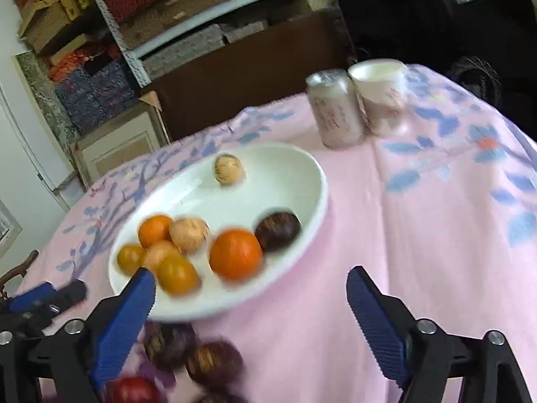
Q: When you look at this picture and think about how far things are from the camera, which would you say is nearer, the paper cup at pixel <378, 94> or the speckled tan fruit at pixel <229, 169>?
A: It's the paper cup.
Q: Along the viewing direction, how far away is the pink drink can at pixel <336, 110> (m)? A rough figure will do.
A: 0.31 m, roughly.
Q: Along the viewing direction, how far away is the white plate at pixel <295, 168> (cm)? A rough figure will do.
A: I'd estimate 31 cm.
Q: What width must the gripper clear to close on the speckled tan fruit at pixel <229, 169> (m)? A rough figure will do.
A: That'd be about 0.04 m.
